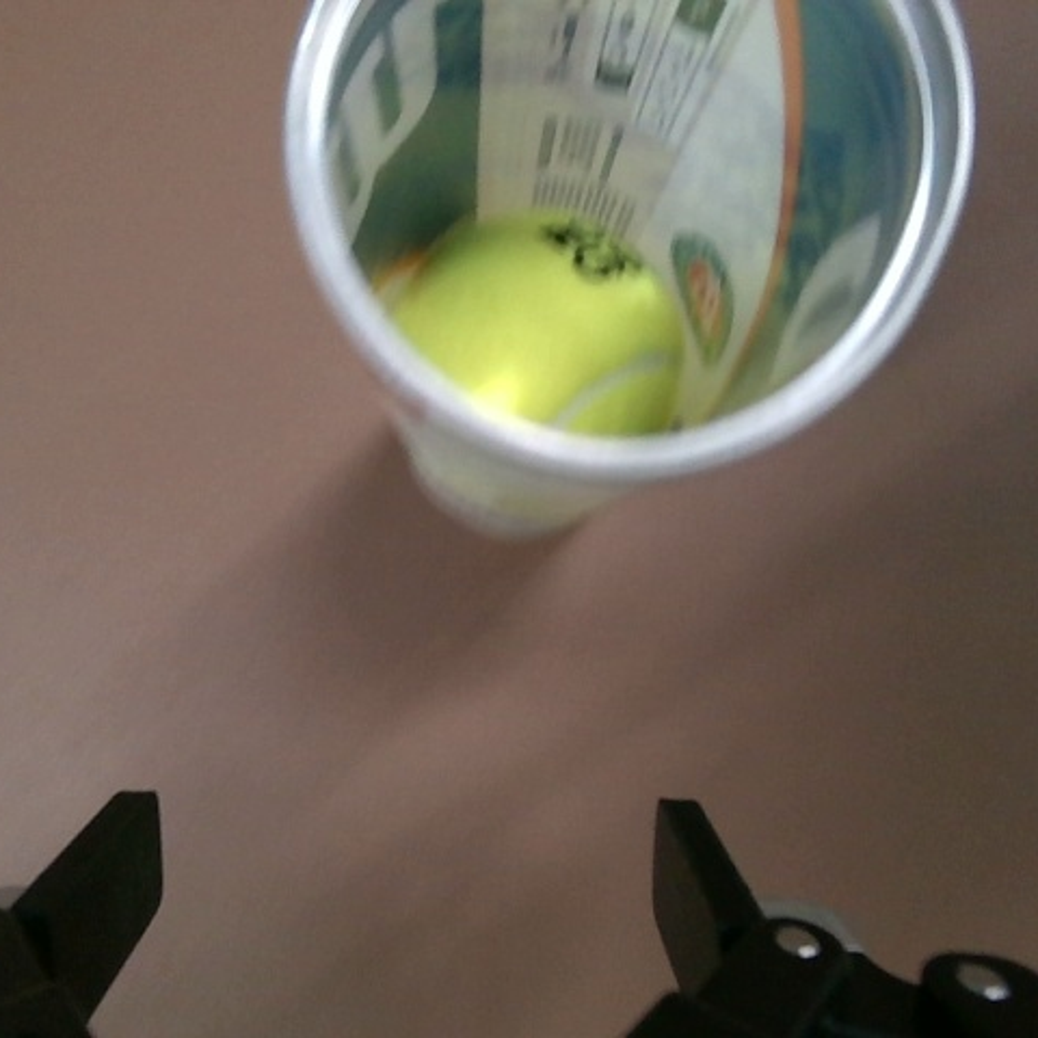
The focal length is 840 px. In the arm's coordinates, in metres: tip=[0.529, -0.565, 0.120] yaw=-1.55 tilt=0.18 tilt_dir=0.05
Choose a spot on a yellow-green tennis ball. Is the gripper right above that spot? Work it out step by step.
Yellow-green tennis ball: pixel (539, 325)
Going straight down, the gripper lands at: (434, 740)
Gap right in the picture: about 0.028 m
Gap up in the picture: about 0.105 m
Picture right, in the arm's axes = (cos(yaw), sin(yaw)) = (cos(-1.55), sin(-1.55)) = (0.021, -1.000)
Picture up, in the arm's axes = (-sin(yaw), cos(yaw)) = (1.000, 0.021)
Move = gap right * picture right + gap up * picture up = 0.028 * (0.021, -1.000) + 0.105 * (1.000, 0.021) = (0.106, -0.026) m
Goal = tip + move = (0.529, -0.565) + (0.106, -0.026) = (0.635, -0.591) m
Distance to move = sqrt(0.106^2 + (-0.026)^2) = 0.109 m
Lined up (within 0.02 m)? 0.109 >= 0.02, so no
